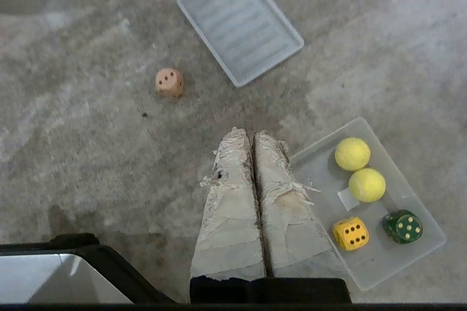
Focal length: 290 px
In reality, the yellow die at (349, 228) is 59 mm wide.
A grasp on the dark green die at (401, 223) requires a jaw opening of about 61 mm.
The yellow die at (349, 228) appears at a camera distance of 536 mm.
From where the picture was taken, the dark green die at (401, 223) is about 529 mm away.
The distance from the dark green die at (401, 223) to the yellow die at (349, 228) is 95 mm.
